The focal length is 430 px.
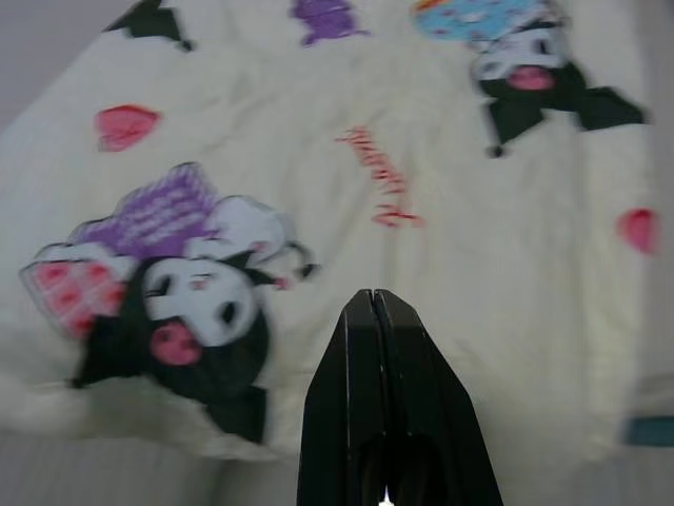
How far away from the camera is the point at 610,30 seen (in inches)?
19.12

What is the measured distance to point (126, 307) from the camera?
0.348 m

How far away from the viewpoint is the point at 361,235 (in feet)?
1.218

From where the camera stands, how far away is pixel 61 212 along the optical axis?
1.296 ft

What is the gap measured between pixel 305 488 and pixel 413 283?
0.293 meters

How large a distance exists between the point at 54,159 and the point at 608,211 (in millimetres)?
522

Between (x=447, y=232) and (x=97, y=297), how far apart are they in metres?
0.296

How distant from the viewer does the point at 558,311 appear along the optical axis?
12.72 inches

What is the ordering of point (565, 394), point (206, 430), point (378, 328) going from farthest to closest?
point (206, 430)
point (565, 394)
point (378, 328)

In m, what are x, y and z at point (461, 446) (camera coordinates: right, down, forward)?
(0.019, 0.031, 0.067)

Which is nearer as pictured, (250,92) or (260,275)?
(260,275)

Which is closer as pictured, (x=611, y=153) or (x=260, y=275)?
(x=260, y=275)

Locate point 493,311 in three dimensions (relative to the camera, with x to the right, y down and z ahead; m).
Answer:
(0.116, 0.048, 0.328)

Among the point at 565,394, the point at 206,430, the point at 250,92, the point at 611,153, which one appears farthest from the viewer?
the point at 250,92

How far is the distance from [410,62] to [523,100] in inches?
5.36

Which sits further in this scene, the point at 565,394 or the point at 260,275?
the point at 260,275

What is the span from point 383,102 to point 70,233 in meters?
0.331

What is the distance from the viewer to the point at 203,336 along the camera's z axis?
340 millimetres

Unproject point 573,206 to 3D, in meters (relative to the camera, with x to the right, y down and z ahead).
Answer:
(0.198, -0.036, 0.367)

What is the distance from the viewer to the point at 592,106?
0.429 meters

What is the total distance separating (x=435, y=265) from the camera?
35.3 cm

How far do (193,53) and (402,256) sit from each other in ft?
1.241

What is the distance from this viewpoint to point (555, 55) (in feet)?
1.522
